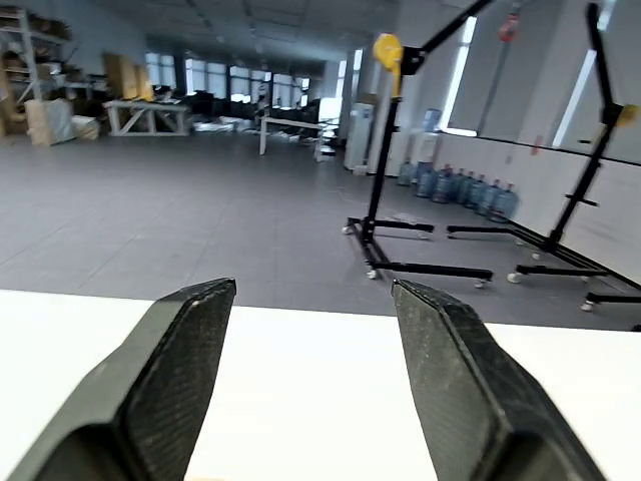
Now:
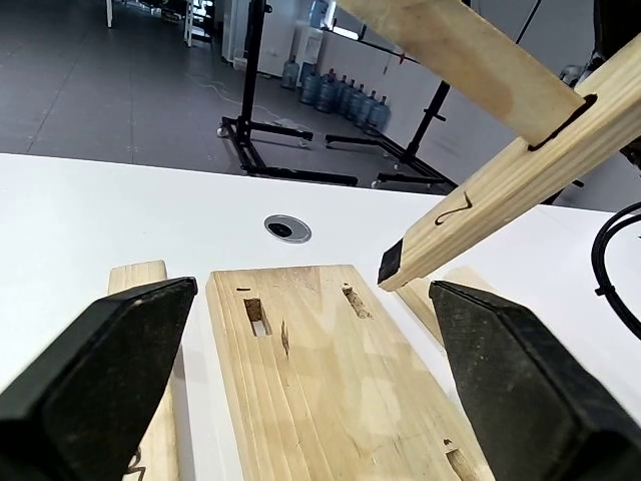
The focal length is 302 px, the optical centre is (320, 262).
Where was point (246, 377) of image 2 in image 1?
out of view
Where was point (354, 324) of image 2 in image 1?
out of view
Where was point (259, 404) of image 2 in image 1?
out of view
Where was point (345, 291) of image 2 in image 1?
out of view
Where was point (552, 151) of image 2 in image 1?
out of view
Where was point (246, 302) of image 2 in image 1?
out of view
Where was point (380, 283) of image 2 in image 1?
out of view
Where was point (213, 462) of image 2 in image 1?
out of view
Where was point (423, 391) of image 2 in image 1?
out of view
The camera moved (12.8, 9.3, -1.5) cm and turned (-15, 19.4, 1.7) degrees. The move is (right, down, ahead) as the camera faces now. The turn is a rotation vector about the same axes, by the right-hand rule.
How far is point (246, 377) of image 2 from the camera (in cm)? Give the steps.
Match in image 1: out of view, so can't triangulate
Estimated depth ≈ 18.2 cm
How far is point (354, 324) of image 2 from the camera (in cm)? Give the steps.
Match in image 1: out of view, so can't triangulate
Estimated depth ≈ 24.1 cm
